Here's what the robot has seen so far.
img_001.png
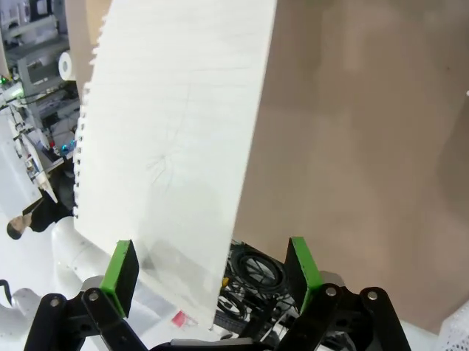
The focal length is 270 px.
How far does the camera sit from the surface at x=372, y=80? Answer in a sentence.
It's roughly 9.0 inches from the lens.

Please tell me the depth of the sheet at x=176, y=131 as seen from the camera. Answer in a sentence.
I'd say 5.1 inches.

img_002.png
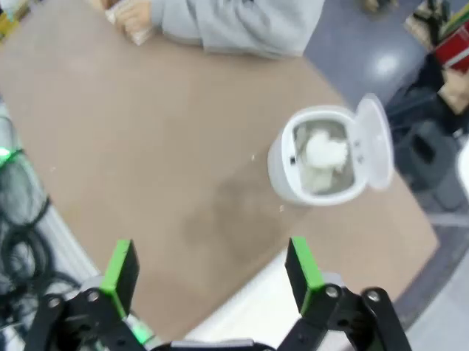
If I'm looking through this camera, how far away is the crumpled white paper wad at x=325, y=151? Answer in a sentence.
I'd say 15.0 inches.

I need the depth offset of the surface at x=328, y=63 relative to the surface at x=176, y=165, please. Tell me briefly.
Looks like 39.2 inches.

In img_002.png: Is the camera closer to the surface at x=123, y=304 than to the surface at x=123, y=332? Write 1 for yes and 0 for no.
0

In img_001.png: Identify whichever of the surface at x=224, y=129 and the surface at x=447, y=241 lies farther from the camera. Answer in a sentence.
The surface at x=447, y=241 is deeper.

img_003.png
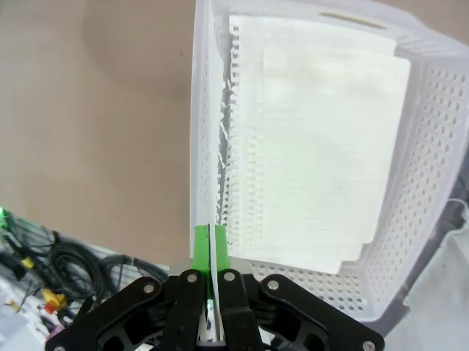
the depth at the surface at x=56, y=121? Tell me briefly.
Looks like 11.3 inches.

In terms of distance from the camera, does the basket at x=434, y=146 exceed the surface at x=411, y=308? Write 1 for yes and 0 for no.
0

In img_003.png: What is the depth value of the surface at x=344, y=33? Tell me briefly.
7.3 inches or so.

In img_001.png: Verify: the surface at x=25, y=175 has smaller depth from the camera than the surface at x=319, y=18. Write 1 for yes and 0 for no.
0

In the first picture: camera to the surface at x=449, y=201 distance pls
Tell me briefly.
Roughly 9.1 inches from the viewpoint.

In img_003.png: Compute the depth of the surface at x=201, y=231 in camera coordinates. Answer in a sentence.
I'd estimate 5.5 inches.

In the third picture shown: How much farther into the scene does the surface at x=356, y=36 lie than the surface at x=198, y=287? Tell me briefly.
Around 3.5 inches, I think.

